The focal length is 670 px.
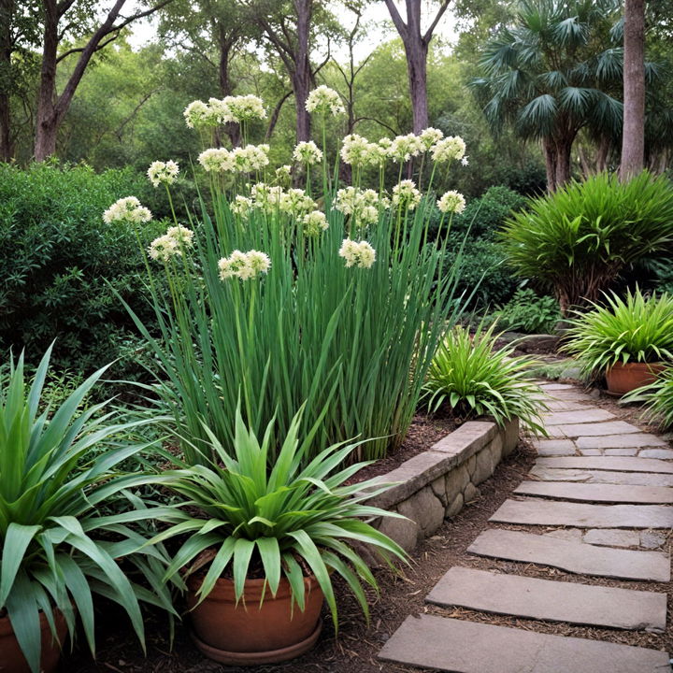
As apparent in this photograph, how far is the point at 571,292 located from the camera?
8055 millimetres

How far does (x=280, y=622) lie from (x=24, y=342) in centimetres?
284

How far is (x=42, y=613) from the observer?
180cm

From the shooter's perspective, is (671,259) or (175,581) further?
(671,259)

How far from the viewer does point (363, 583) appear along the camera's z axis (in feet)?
8.20

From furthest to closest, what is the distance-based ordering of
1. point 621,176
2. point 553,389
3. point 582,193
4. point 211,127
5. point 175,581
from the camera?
point 621,176 → point 582,193 → point 553,389 → point 211,127 → point 175,581

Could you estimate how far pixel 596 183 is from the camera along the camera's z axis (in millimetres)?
7629

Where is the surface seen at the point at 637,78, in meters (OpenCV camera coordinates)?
(4.09, -3.49, 9.05)

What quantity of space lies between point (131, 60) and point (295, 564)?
98.4 feet

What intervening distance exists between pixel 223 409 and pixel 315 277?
0.65 metres

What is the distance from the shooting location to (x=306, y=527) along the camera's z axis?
81.4 inches

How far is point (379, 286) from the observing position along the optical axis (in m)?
2.98

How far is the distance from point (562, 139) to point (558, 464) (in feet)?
45.4

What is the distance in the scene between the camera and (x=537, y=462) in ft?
13.3

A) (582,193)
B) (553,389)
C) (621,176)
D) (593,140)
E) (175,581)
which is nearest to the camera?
(175,581)

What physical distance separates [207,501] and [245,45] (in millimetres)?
22192

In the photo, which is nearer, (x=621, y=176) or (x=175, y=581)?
(x=175, y=581)

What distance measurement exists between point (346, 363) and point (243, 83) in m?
27.4

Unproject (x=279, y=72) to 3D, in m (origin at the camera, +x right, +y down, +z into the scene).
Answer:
(-2.04, -9.53, 24.09)

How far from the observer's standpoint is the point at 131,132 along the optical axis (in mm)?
27062

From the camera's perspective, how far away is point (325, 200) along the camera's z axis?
3023 mm

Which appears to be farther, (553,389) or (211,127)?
(553,389)

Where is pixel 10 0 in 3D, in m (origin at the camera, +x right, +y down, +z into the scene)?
(-6.10, -6.29, 12.50)
